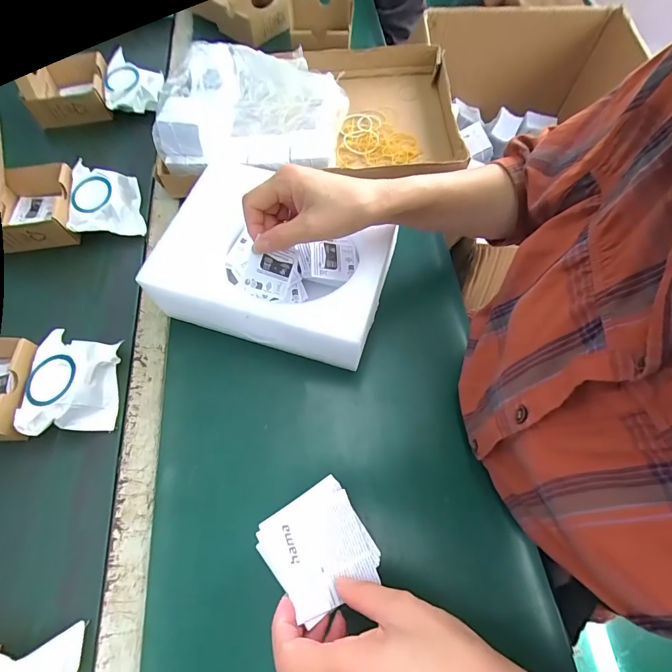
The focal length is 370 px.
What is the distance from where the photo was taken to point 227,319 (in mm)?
385

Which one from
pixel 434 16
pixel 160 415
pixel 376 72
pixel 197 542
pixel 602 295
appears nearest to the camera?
pixel 602 295

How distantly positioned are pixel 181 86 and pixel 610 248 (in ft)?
1.740

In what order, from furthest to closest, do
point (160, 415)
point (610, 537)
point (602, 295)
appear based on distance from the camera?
point (160, 415) > point (602, 295) > point (610, 537)

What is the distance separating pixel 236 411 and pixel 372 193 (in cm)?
25.4

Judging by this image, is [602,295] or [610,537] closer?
[610,537]

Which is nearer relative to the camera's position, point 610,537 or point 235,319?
point 610,537

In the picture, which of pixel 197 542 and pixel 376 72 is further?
pixel 376 72

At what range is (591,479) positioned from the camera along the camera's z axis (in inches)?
8.27

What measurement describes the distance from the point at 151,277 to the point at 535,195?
370 millimetres

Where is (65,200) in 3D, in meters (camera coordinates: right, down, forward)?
(-0.345, -0.173, 0.474)

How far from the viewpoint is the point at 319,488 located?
0.327 metres

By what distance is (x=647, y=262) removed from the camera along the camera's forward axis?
20.3 cm

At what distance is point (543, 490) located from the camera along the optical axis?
9.45 inches

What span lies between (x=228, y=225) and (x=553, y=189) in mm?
326

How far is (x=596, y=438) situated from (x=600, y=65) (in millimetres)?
1009

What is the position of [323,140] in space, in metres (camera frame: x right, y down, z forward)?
(-0.019, -0.286, 0.545)

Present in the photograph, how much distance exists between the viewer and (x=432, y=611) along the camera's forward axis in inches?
9.25

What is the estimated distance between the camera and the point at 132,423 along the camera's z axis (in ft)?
1.284

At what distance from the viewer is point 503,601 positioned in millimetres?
316

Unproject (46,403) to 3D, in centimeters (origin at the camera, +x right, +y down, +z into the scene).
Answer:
(-28.3, 6.6, 36.3)

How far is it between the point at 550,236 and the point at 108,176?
20.60 inches

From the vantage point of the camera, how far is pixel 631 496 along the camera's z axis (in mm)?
191
